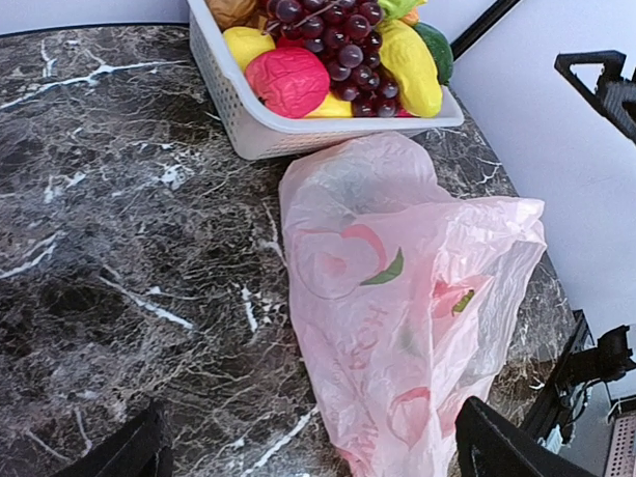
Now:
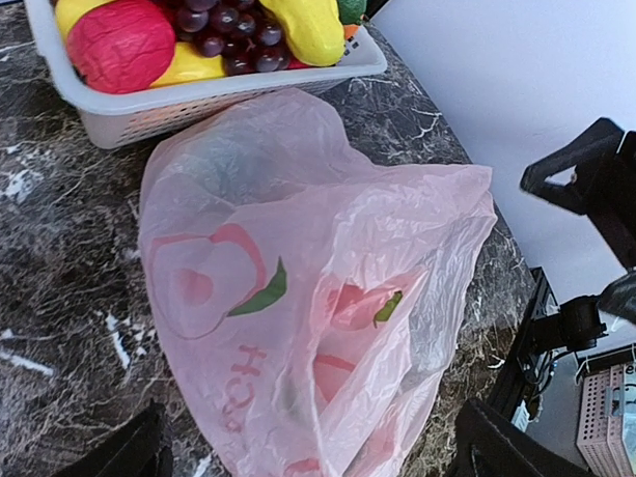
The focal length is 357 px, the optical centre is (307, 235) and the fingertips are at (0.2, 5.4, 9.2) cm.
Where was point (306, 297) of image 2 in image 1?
[419, 275]
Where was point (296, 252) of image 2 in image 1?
[411, 244]
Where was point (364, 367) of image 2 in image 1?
[445, 342]
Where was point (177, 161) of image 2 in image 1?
[314, 175]
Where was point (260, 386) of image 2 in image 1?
[383, 334]
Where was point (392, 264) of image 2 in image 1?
[470, 266]
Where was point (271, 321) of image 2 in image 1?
[391, 291]
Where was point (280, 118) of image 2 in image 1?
[387, 154]
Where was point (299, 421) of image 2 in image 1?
[413, 354]
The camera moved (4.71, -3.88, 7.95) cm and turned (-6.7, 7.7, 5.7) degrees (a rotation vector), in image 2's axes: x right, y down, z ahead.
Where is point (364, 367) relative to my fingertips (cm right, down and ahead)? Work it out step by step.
In image 1: (445, 342)
Lens distortion: large, but it has little effect on this depth
Corrected for the turn = (445, 342) rotated by (6.7, -7.7, -5.7) degrees = (397, 284)
Parallax in y = 284 − 367 = -83 px
Pixels from centre = 284 − 235 = 49 px
Depth = (focal length × move down − pixels from centre × move ahead) ÷ parallax = (357 × (-3.88) − 49 × 7.95) ÷ (-83) = (-1385.16 − 389.55) ÷ (-83) = -1774.71 ÷ (-83) = 21.4 cm
Right of the camera ≈ 3.6 cm
Down from the camera ≈ 8.4 cm
Offset = (right, down, depth) − fingertips = (3.6, 8.4, 21.4) − (0.2, 5.4, 9.2) = (3.4, 3.0, 12.2) cm
If I closed now, would that point be between the fingertips? no
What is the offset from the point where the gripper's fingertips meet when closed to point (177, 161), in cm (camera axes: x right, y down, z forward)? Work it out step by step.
In image 1: (314, 175)
Lens distortion: too large to triangulate
Depth by eye ≈ 23.4 cm
Right of the camera ≈ -9.1 cm
Down from the camera ≈ -5.2 cm
Offset = (right, down, depth) − fingertips = (-9.1, -5.2, 23.4) − (0.2, 5.4, 9.2) = (-9.3, -10.6, 14.2) cm
If I closed now, would that point be between the fingertips? no
